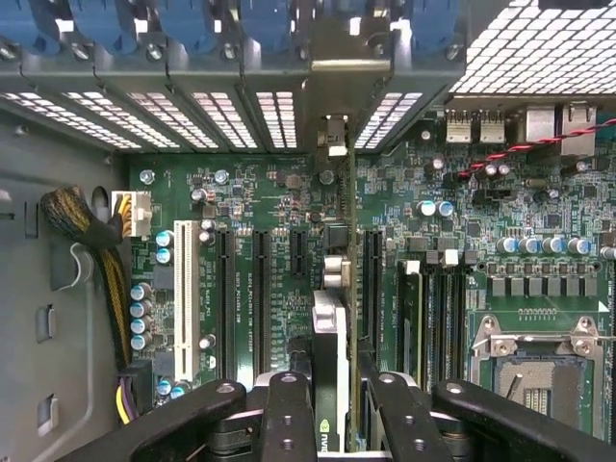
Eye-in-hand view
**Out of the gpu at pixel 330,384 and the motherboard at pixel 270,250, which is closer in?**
The gpu.

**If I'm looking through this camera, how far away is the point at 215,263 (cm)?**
Approximately 21.0 cm.

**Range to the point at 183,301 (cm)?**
Approximately 20.1 cm.

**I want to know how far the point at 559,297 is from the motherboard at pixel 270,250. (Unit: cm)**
Approximately 16.6 cm.

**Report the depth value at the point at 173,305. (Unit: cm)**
Approximately 21.1 cm.

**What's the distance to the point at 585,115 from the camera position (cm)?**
Approximately 18.3 cm.

